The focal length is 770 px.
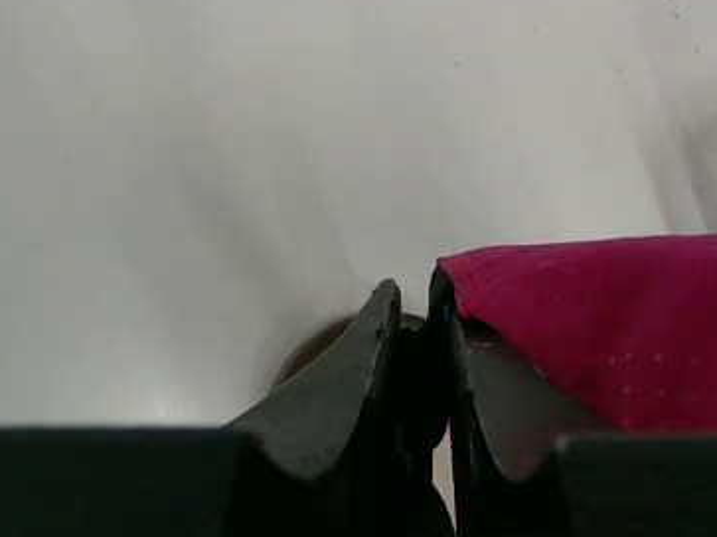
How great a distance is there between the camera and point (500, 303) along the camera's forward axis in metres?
0.115

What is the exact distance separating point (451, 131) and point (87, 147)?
24.3cm

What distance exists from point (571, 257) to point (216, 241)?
398 mm

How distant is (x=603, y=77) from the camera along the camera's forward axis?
1.948 ft

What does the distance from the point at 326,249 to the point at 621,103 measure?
273 millimetres

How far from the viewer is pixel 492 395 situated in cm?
8.9

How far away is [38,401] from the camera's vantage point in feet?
1.511

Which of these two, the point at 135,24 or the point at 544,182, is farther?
the point at 544,182

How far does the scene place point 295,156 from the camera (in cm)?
51.5

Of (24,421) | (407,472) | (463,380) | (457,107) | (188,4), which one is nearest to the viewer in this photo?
(463,380)

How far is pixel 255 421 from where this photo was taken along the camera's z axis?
0.085 meters

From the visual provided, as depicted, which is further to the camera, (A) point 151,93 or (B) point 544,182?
(B) point 544,182

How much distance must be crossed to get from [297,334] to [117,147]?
0.161m

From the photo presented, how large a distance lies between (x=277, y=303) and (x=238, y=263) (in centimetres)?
3.5

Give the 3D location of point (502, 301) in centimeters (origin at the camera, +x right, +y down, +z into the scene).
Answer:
(2.2, 0.5, 11.5)

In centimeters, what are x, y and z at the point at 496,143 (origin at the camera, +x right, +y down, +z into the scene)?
(10.3, -9.3, 56.0)

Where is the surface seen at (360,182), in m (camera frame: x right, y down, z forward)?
(0.002, -0.059, 0.526)

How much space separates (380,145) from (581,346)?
1.426 feet

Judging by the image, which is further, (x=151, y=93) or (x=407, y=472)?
(x=151, y=93)

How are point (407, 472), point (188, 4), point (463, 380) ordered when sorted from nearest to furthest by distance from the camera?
1. point (463, 380)
2. point (407, 472)
3. point (188, 4)

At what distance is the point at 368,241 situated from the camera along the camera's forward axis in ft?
1.722

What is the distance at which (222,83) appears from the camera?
1.656ft

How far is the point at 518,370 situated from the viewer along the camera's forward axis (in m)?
0.097
